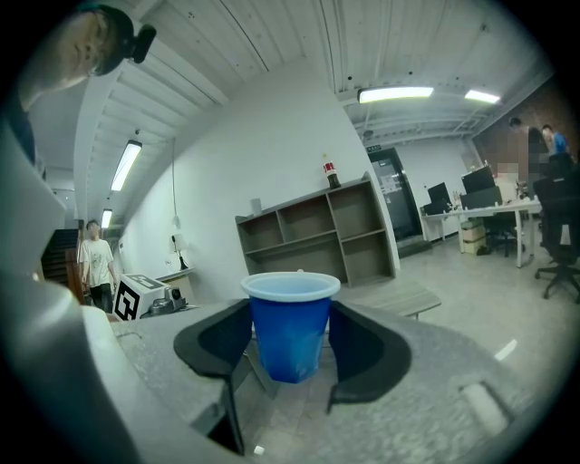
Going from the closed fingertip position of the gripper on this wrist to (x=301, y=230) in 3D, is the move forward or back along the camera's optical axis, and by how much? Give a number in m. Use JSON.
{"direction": "forward", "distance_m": 0.797}

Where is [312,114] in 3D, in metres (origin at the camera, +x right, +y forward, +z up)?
(0.166, 0.843, 0.897)

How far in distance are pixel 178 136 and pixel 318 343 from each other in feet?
8.23

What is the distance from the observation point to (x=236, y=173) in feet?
3.44

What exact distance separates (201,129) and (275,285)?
196.9cm

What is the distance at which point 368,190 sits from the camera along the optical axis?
724 mm

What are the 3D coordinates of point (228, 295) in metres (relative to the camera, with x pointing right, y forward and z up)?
(-0.562, 1.117, -0.581)

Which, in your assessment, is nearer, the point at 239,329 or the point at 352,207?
the point at 239,329

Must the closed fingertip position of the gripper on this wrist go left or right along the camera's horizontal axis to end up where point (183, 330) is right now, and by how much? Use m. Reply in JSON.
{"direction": "left", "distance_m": 0.037}

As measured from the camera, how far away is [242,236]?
91.9 centimetres

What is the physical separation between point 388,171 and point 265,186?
353.6 centimetres

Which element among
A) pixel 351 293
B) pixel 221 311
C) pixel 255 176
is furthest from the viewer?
pixel 255 176

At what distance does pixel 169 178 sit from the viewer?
1394 millimetres

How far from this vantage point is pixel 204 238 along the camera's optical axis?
1186 millimetres

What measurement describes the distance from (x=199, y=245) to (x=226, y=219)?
17.48 inches

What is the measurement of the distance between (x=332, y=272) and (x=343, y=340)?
2.765ft

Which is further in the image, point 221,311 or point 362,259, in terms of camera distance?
point 362,259

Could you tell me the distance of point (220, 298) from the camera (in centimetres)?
115.0

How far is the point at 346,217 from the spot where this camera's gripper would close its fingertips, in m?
0.81

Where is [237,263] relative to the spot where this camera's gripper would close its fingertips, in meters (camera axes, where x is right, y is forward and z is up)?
(-0.426, 0.961, -0.203)

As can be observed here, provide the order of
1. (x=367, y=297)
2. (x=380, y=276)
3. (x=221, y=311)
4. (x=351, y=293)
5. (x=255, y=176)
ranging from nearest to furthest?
(x=221, y=311) < (x=367, y=297) < (x=351, y=293) < (x=380, y=276) < (x=255, y=176)

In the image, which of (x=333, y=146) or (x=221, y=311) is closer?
(x=221, y=311)

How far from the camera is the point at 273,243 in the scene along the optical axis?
0.97 m

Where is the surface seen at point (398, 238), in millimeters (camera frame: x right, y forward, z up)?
(2695, 2890, -163)

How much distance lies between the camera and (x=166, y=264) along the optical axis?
1.34 meters

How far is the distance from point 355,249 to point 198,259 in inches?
55.66

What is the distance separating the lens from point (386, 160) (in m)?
2.89
